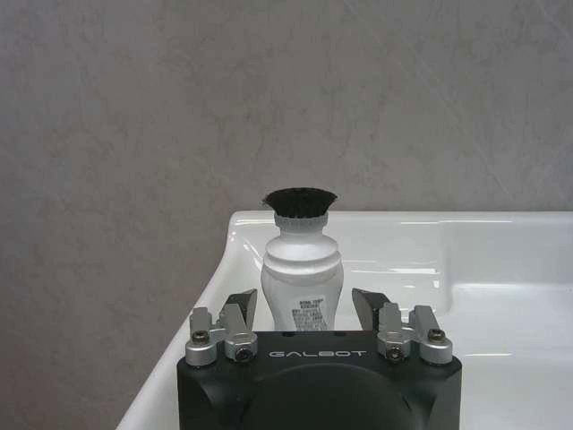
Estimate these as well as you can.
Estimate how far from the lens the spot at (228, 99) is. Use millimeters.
336 mm
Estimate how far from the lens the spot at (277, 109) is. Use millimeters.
332 mm
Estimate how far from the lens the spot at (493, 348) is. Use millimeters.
280 mm
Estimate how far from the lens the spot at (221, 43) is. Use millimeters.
317 mm
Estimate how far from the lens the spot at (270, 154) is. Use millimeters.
350 mm
